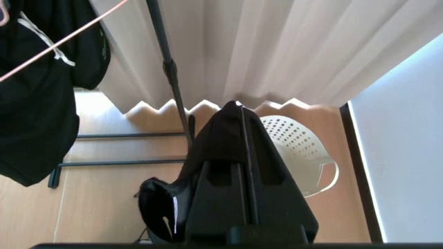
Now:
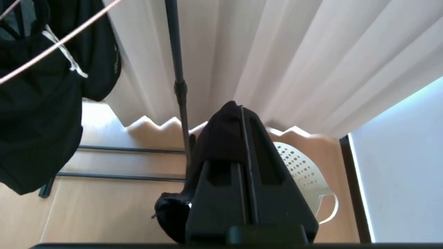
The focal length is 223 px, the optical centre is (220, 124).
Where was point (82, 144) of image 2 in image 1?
[82, 133]
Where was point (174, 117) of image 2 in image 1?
[171, 100]
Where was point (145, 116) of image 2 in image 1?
[142, 101]
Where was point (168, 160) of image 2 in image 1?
[169, 142]
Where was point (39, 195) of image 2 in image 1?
[49, 186]
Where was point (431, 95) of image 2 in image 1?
[431, 54]
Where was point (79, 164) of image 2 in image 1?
[83, 154]
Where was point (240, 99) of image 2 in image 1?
[234, 74]
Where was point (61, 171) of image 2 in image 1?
[66, 162]
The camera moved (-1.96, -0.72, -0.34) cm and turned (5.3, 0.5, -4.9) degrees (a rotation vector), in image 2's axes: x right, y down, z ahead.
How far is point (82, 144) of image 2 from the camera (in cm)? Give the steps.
Match in image 1: (82, 133)
Lens distortion: small
Without the rotation = (82, 133) rotated by (-5.3, -0.5, 4.9) degrees = (77, 142)
Disparity in x = 77 - 82 = -5 px, too small to triangulate
Depth by eye ~ 125.6 cm
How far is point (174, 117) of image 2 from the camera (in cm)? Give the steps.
Match in image 1: (171, 100)
Lens distortion: small
Without the rotation = (171, 100) rotated by (-5.3, -0.5, 4.9) degrees = (171, 117)
Disparity in x = 171 - 174 = -3 px, too small to triangulate
Depth by eye ~ 136.1 cm
